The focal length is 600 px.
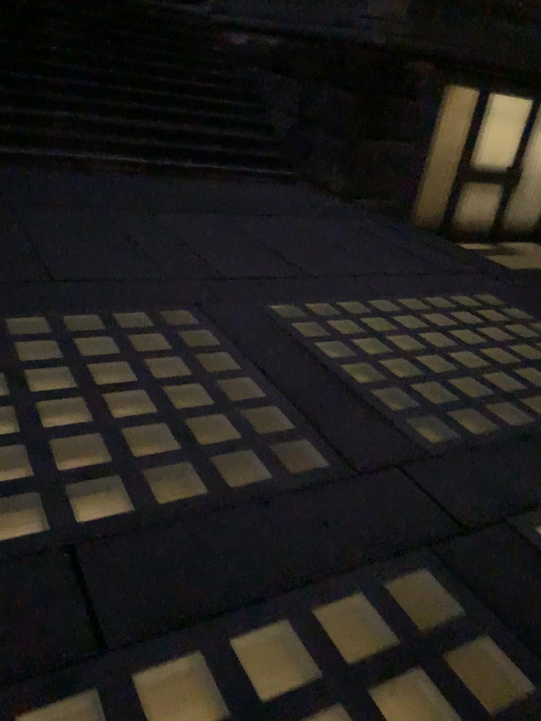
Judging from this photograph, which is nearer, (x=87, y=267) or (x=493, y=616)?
(x=493, y=616)

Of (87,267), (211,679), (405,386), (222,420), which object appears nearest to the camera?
(211,679)

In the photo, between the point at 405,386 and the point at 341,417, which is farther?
the point at 405,386

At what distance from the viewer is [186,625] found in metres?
1.63

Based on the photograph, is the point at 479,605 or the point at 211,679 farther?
the point at 479,605

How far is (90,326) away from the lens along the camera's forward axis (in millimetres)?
3189

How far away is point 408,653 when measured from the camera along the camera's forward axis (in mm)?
1671

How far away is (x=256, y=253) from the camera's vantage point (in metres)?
4.88

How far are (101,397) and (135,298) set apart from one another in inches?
45.9

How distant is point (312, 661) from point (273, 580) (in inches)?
11.3

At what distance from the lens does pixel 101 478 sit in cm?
212

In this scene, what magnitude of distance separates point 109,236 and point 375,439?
9.32ft

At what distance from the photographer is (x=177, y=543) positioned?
189 cm

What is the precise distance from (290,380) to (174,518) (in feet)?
3.88

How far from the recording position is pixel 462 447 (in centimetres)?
271

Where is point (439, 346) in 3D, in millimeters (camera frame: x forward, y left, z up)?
(3748, -1071, 39)

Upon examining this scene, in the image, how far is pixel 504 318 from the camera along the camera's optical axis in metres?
4.50

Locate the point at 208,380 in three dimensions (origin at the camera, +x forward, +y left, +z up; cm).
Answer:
(288, 29, -13)

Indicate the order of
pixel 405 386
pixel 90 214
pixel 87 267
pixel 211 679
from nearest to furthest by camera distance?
pixel 211 679 → pixel 405 386 → pixel 87 267 → pixel 90 214

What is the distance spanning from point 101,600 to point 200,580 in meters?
0.29

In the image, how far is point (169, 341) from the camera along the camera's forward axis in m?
3.18

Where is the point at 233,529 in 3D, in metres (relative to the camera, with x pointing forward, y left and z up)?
(1.99, 0.12, -0.59)

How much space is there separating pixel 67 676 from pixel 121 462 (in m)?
0.86
